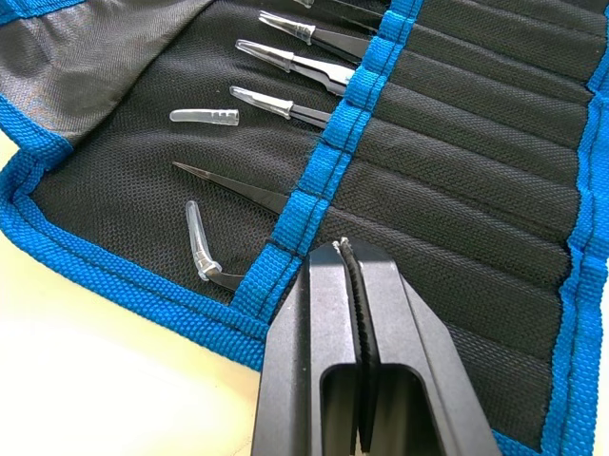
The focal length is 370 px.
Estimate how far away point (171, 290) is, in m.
0.100
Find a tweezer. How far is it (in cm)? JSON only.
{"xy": [349, 47], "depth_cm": 13.8}
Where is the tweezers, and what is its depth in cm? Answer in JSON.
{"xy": [286, 108], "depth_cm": 12.8}
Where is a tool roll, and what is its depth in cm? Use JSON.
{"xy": [458, 159], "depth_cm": 11.8}
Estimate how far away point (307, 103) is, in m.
0.132
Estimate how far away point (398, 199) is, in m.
0.112
